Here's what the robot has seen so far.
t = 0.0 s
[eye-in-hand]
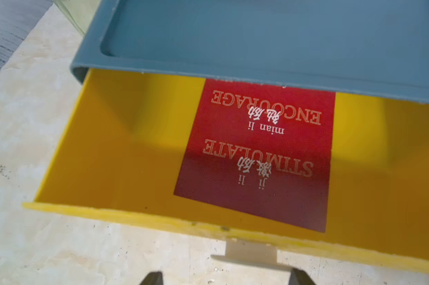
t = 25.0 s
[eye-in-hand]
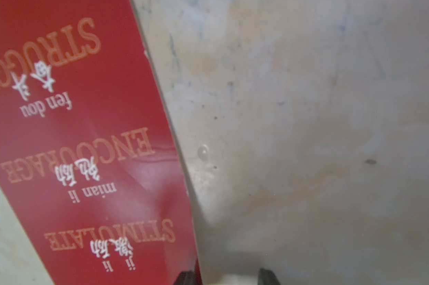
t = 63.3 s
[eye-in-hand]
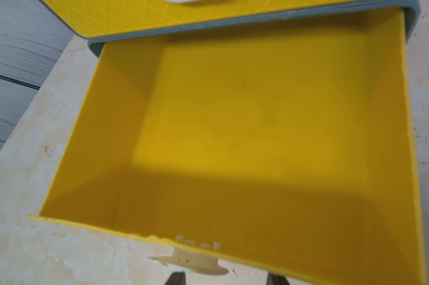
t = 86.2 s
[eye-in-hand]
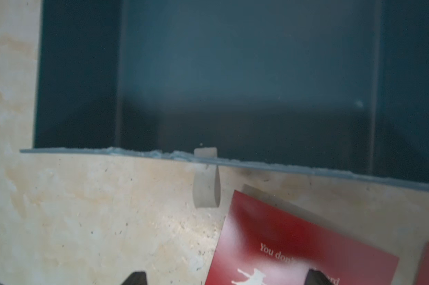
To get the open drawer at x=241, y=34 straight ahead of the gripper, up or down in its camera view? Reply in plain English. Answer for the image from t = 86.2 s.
Head up to aim at the open drawer at x=241, y=34.

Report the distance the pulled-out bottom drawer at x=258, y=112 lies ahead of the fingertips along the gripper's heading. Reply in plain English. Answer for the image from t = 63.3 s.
0.082 m ahead.

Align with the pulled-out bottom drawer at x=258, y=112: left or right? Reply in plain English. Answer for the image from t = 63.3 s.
Confirmed: right.

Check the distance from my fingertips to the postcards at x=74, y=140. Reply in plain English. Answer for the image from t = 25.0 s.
Estimated at 0.080 m.

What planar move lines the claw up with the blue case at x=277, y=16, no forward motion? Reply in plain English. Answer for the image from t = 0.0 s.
Approximately 0.025 m right and 0.089 m up.

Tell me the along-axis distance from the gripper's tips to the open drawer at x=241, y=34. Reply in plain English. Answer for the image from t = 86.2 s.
Roughly 0.102 m.

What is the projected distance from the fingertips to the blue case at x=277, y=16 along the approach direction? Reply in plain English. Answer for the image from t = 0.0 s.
0.073 m more.

